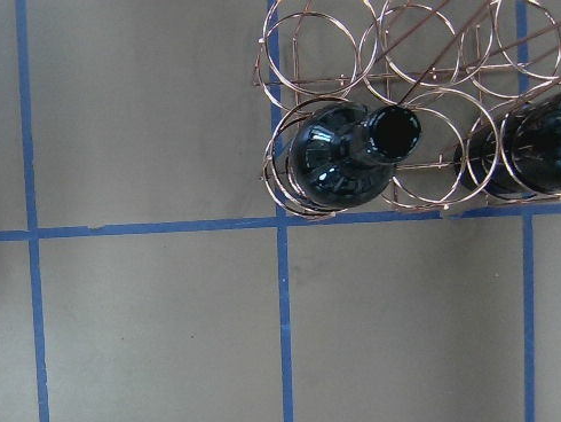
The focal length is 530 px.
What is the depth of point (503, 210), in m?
0.51
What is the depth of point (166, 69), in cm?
50.9
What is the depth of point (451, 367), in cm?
52.1
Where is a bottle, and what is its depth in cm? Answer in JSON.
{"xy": [347, 149], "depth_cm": 31.5}
